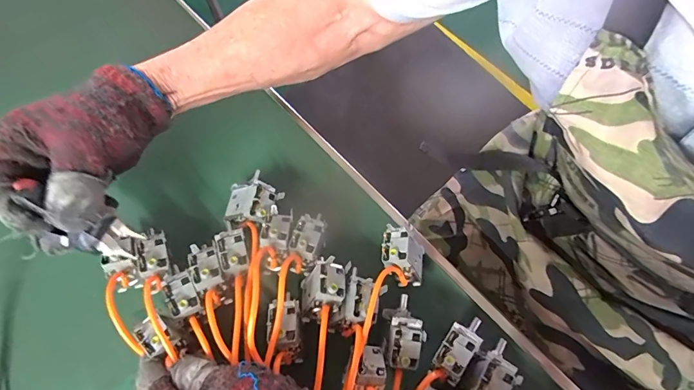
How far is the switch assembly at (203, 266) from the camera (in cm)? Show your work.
Edges: (193, 244), (207, 290)
Real size: about 4.1 cm
Size in pixels = sqrt((207 - 193)^2 + (290 - 244)^2) = 48 px
Focal length: about 390 px
Distance from the camera = focal length * real size / size in pixels = 390 * 4.1 / 48 = 33.3 cm
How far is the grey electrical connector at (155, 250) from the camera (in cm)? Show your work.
Edges: (150, 228), (150, 275)
Real size: about 4.0 cm
Size in pixels = 275 - 228 = 47 px
Distance from the camera = focal length * real size / size in pixels = 390 * 4.0 / 47 = 33.2 cm
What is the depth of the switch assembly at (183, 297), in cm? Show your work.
Edges: (172, 274), (189, 316)
Real size: about 3.7 cm
Size in pixels = sqrt((189 - 172)^2 + (316 - 274)^2) = 45 px
Distance from the camera = focal length * real size / size in pixels = 390 * 3.7 / 45 = 32.1 cm
